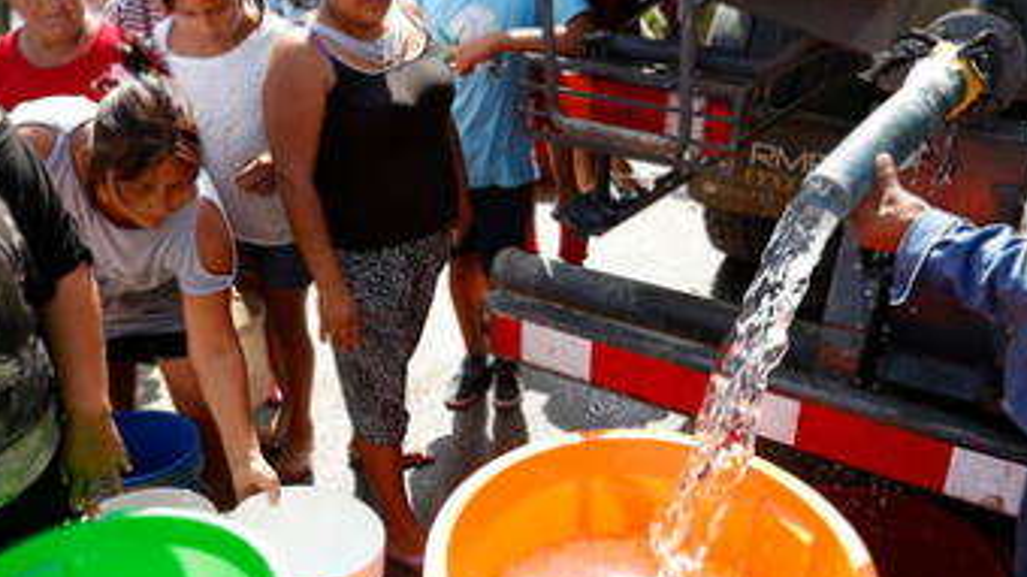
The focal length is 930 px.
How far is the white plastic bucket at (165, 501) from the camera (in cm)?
206.2
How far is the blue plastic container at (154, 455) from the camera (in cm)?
255.3
